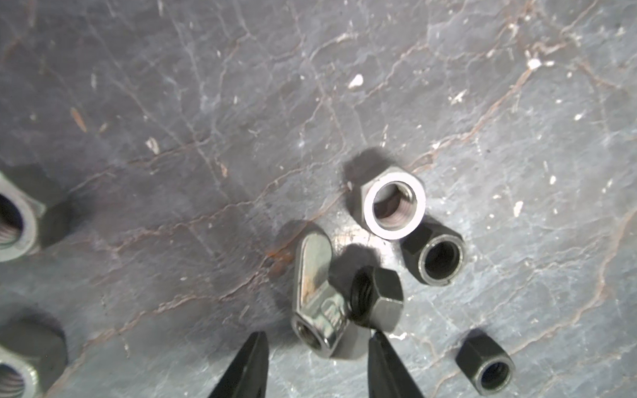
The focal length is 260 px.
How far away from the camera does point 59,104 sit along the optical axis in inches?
3.04

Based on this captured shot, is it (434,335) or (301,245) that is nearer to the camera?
(301,245)

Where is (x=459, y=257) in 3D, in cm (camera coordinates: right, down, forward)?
(5.4, 2.1, 10.1)

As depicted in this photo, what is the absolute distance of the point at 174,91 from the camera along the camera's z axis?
0.082m

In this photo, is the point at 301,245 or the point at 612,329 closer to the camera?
the point at 301,245

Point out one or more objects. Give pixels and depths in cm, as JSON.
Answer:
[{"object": "silver hex nut", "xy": [392, 209], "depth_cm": 10.1}, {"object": "silver wing nut", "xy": [315, 298], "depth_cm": 9.1}, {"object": "black hex nut", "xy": [379, 298], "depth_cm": 8.9}]

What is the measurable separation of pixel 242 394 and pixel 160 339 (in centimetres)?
4.7

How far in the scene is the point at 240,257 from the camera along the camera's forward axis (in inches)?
3.84

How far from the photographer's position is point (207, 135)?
86 mm

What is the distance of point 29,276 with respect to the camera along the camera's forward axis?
86mm

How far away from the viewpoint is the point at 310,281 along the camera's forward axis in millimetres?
92

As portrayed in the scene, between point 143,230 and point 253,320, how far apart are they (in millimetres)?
52

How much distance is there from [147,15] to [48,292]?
0.092 metres

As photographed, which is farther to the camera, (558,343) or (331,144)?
(558,343)

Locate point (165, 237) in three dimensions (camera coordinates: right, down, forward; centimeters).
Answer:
(-5.4, 1.3, 9.1)

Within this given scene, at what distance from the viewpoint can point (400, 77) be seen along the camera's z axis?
0.093m

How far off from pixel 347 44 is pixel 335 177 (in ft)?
0.139

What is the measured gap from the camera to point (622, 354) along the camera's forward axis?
0.149 meters
